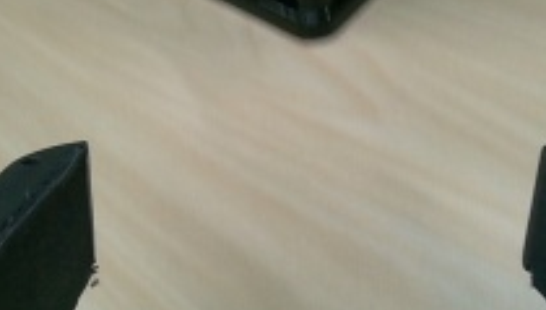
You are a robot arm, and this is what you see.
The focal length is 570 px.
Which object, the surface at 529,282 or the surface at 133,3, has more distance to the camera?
the surface at 133,3
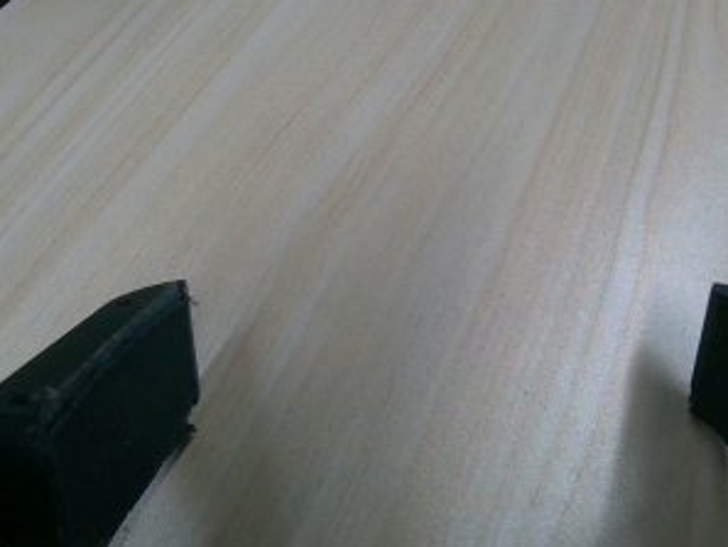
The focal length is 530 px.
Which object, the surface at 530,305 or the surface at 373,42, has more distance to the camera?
the surface at 373,42
